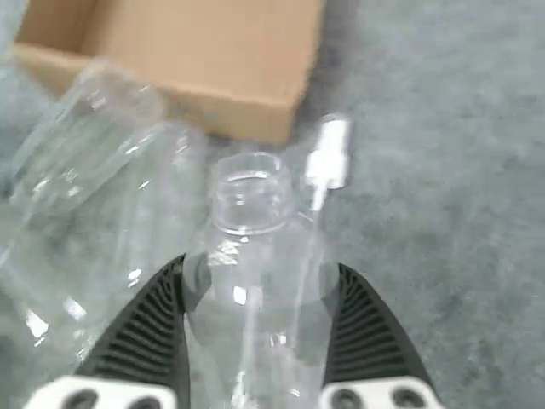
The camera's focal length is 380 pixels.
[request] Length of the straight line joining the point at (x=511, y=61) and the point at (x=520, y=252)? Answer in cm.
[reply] ~13.5 centimetres
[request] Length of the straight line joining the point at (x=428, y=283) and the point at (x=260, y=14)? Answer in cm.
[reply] ~22.9 centimetres
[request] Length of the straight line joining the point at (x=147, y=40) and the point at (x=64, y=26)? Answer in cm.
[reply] ~5.6 centimetres
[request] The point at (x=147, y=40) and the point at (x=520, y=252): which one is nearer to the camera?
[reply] the point at (x=520, y=252)
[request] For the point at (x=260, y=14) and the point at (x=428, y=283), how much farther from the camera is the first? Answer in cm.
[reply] ~6.8 centimetres
